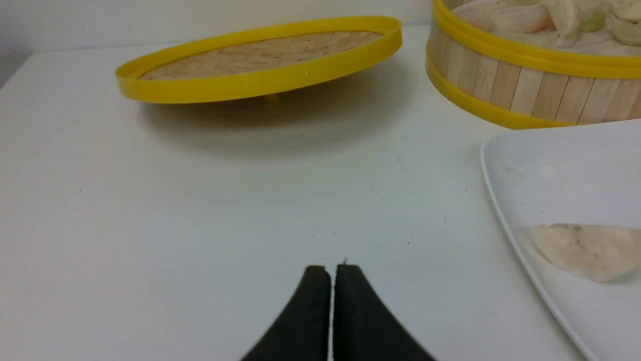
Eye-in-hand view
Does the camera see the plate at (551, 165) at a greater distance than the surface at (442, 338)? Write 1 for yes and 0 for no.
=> 1
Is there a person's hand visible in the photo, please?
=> No, there is no person's hand in view.
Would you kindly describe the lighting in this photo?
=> The lighting is soft and fairly even, with a gentle shadow on the white surface towards the back.
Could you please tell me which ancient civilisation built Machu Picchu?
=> Machu Picchu was built by the Inca civilisation.
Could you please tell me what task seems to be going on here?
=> The robot or gripper seems to be moving pale, dumpling-like food items between a white dish and a round container with yellow rims.
